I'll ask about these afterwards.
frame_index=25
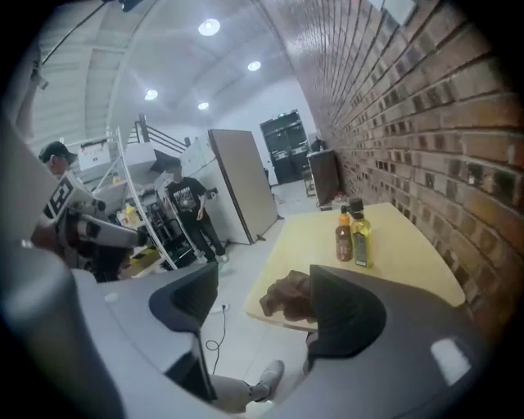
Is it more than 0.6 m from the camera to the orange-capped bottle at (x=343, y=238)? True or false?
False
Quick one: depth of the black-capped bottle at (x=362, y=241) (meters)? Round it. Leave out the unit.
0.3
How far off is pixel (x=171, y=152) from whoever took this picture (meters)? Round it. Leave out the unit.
3.5
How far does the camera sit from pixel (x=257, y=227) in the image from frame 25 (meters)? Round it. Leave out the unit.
2.1
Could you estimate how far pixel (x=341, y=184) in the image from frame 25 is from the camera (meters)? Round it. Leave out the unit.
1.9
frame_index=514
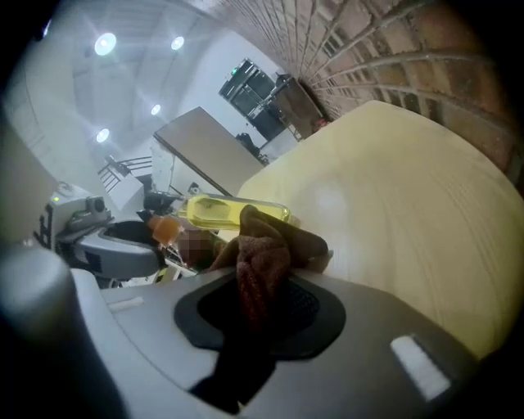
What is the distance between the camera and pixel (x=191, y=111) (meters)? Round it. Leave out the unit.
1.5
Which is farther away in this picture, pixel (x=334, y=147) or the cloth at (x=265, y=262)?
pixel (x=334, y=147)
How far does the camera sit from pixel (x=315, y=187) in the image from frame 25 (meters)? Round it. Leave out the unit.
2.0
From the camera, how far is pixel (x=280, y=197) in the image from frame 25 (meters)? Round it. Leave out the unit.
4.1
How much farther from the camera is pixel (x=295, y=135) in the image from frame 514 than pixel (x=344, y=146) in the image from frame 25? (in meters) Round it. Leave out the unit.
1.5
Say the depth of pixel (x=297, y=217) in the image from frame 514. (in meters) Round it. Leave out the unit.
0.2
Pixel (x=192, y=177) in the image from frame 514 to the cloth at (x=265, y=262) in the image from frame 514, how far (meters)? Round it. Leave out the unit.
1.8
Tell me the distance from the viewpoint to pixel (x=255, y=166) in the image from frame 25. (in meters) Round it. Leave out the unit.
2.1
